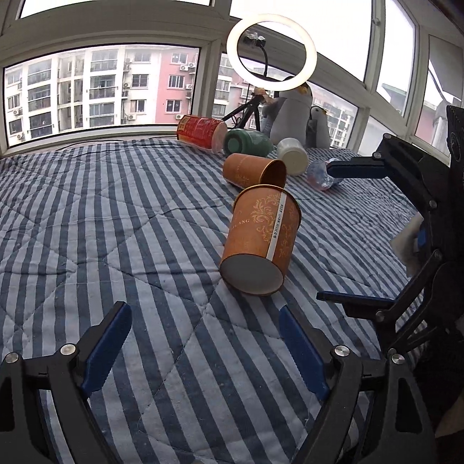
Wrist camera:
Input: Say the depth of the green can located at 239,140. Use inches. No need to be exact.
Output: The camera is 17 in from the green can located at 239,140.
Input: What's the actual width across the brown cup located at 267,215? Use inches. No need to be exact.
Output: About 2 in across.
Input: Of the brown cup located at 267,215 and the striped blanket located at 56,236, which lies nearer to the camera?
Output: It's the brown cup.
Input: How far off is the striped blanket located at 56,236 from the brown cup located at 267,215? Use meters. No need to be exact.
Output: Approximately 0.22 m.
